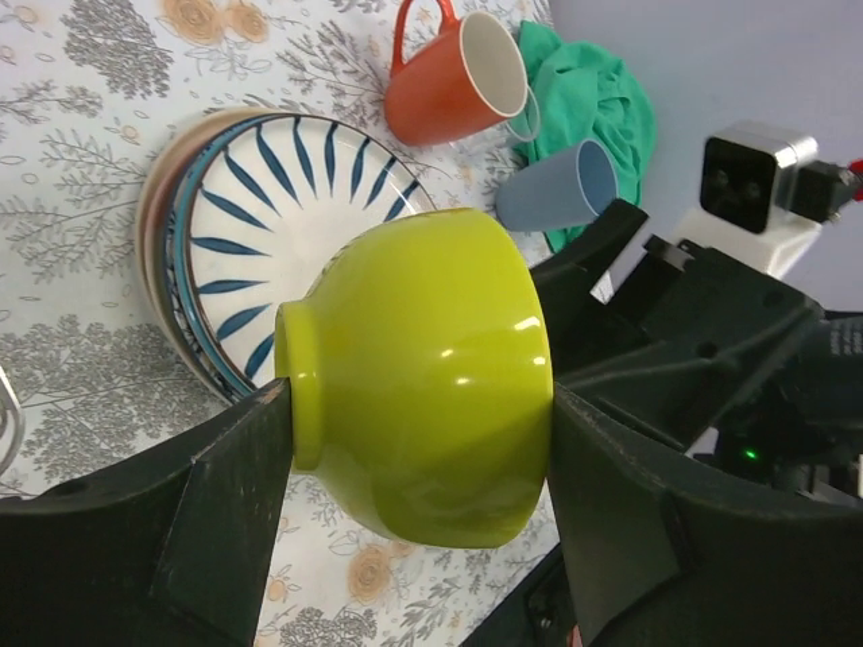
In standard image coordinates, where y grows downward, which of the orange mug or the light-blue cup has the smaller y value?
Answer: The orange mug
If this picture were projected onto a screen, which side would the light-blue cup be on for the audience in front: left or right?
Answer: Right
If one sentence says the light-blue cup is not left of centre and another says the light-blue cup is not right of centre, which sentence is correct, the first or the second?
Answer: The first
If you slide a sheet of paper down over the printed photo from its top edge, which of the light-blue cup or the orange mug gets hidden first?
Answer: The orange mug
